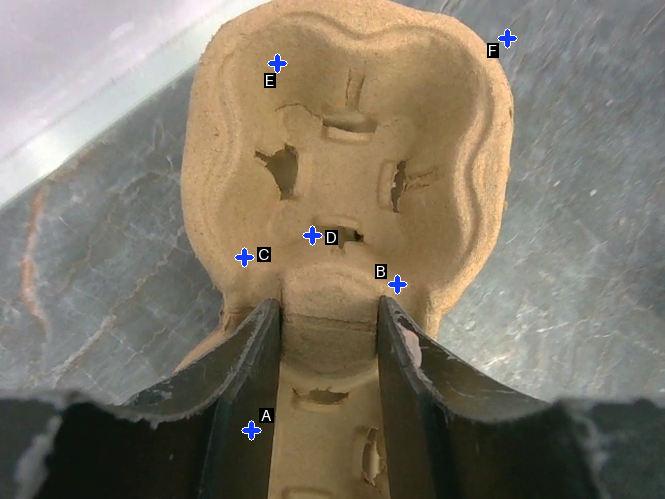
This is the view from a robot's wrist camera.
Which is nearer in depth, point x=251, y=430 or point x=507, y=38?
Should be point x=251, y=430.
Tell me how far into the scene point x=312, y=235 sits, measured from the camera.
About 182 millimetres from the camera.
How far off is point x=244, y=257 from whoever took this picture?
That's 154 millimetres.
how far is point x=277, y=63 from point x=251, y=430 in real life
Around 125 millimetres, point to point.
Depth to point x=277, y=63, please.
Its depth is about 160 millimetres.
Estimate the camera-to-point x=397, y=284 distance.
152 millimetres from the camera.
